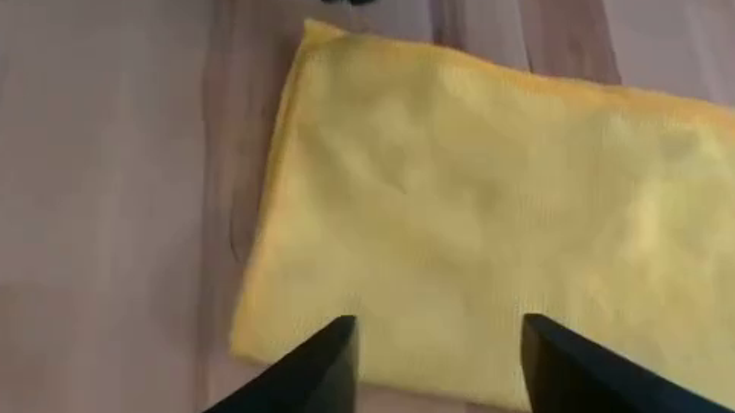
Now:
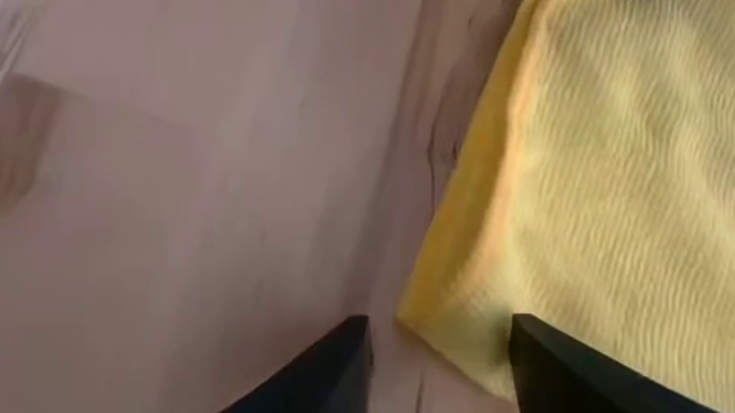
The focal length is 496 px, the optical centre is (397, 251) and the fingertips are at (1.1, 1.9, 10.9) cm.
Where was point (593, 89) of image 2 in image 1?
[336, 166]
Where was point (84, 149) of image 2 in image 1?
[9, 318]
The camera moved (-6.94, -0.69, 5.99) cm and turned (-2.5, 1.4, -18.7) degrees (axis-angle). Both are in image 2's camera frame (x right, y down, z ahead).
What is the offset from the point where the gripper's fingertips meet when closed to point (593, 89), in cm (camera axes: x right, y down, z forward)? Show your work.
Same point in image 1: (336, 166)
Lens distortion: small
With the camera's turn undone = (336, 166) rotated by (2.5, -1.4, 18.7) degrees = (358, 126)
Parallax in x = 358 - 593 = -235 px
Pixels from centre = 358 - 397 = -39 px
Depth = (focal length × move right - pixels from centre × move ahead) / parallax = (496 × (-6.94) - (-39) × 5.99) / (-235) = (-3442.24 - (-233.61)) / (-235) = -3208.63 / (-235) = 13.7 cm
Right of the camera = (x - centre x) × depth / focal length = (593 - 397) × 13.7 / 496 = 5.4 cm
Down from the camera = (y - centre y) × depth / focal length = (89 - 251) × 13.7 / 496 = -4.5 cm
From the fingertips = (right, down, depth) - fingertips = (5.4, -4.5, 13.7) - (1.1, 1.9, 10.9) = (4.3, -6.4, 2.8) cm
Between the fingers? no
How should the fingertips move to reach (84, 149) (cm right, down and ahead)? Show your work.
Same point in image 1: (9, 318)
Lens distortion: small
With the camera's turn undone = (9, 318) rotated by (2.5, -1.4, 18.7) degrees = (-9, 165)
Parallax in x = -9 - 84 = -93 px
Pixels from centre = -9 - 397 = -406 px
Depth = (focal length × move right - pixels from centre × move ahead) / parallax = (496 × (-6.94) - (-406) × 5.99) / (-93) = (-3442.24 - (-2431.94)) / (-93) = -1010.3 / (-93) = 10.9 cm
Right of the camera = (x - centre x) × depth / focal length = (84 - 397) × 10.9 / 496 = -6.9 cm
Down from the camera = (y - centre y) × depth / focal length = (149 - 251) × 10.9 / 496 = -2.2 cm
From the fingertips = (right, down, depth) - fingertips = (-6.9, -2.2, 10.9) - (1.1, 1.9, 10.9) = (-8.0, -4.1, 0.0) cm
Between the fingers? no
